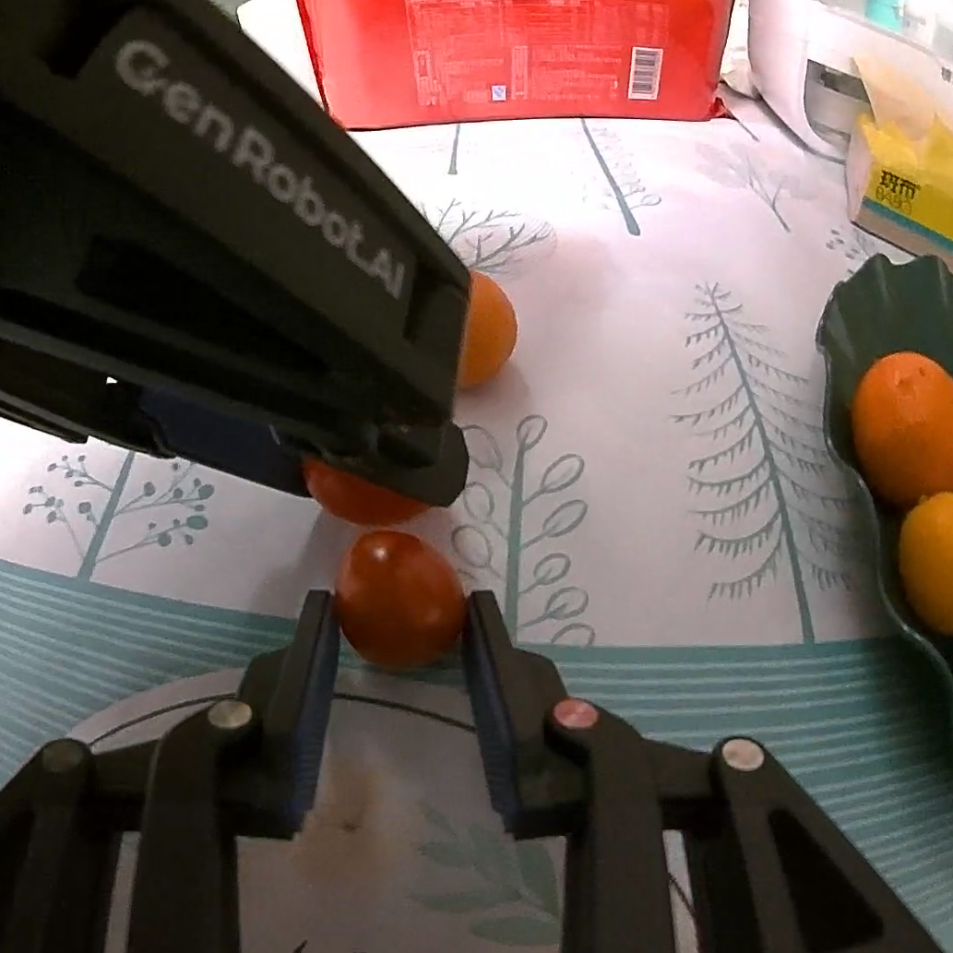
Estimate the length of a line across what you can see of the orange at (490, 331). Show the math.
True span: about 3.1 cm
Edges: (484, 386), (497, 282)
Span in the image = sqrt((497 - 484)^2 + (386 - 282)^2) = 105 px
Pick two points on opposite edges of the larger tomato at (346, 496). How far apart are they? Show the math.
True span: about 2.6 cm
Edges: (305, 480), (406, 520)
Span in the image = sqrt((406 - 305)^2 + (520 - 480)^2) = 109 px
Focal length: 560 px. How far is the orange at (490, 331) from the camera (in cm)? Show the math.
Depth = focal length * true span / span in the image = 560 * 3.1 / 105 = 16.5 cm
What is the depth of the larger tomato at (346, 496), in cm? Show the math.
Depth = focal length * true span / span in the image = 560 * 2.6 / 109 = 13.4 cm
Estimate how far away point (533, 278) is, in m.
0.208
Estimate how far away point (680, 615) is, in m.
0.123
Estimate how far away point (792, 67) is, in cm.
23.6
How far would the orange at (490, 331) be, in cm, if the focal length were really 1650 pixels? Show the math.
Depth = focal length * true span / span in the image = 1650 * 3.1 / 105 = 48.7 cm
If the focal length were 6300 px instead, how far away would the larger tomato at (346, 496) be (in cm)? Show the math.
Depth = focal length * true span / span in the image = 6300 * 2.6 / 109 = 150.3 cm
